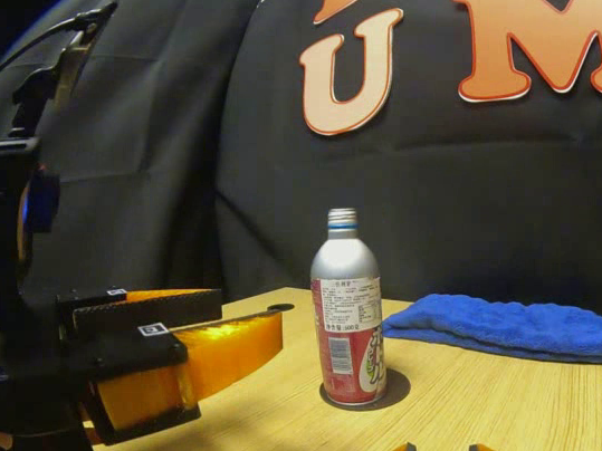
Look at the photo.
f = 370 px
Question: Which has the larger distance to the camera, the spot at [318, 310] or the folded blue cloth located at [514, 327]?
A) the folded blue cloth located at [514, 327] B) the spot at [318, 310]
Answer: A) the folded blue cloth located at [514, 327]

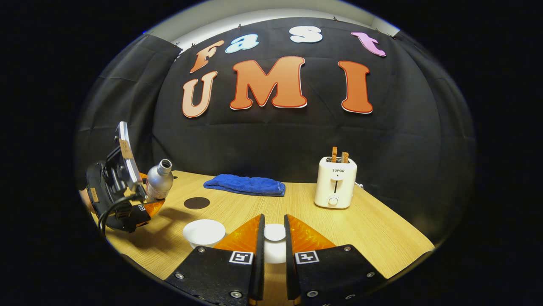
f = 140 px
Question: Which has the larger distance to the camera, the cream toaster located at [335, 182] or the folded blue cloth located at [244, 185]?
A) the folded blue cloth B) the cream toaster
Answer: A) the folded blue cloth

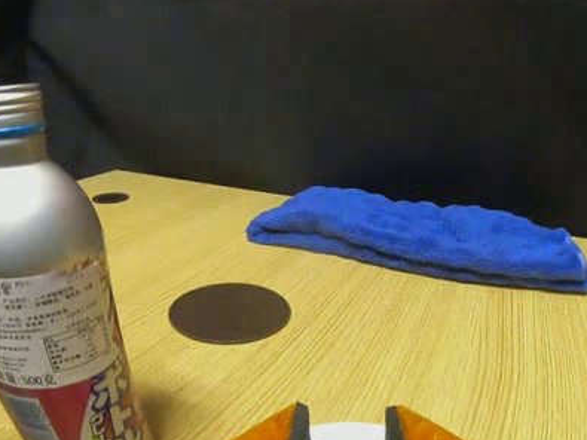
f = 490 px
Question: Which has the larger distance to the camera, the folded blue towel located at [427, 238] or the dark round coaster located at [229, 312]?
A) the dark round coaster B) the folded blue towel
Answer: B) the folded blue towel

